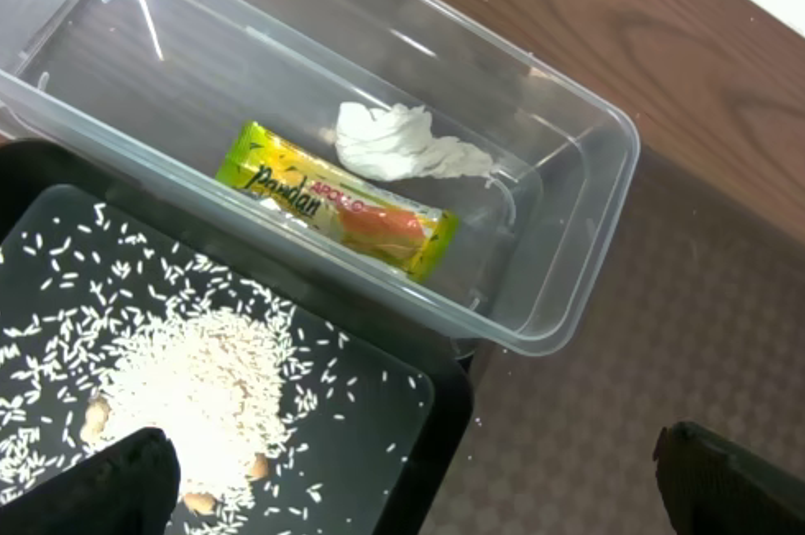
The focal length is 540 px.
Query: So is the white tissue seen at 388,148 left of the fingers, or right of them?
Result: Left
Query: Follow the gripper's pointing line: does it get within 28 millimetres of the yellow-green wrapper seen at 396,230? Yes or no?
Result: No
Query: How far away is the black tray seen at 32,181 from the hand's fingertips? A rough figure will do. Don't use digits.
Result: Two hundred eighty-three millimetres
Query: Could you estimate how far the white tissue seen at 388,148 is from the camera? A rough figure will do. Don't use digits.
Result: Three hundred four millimetres
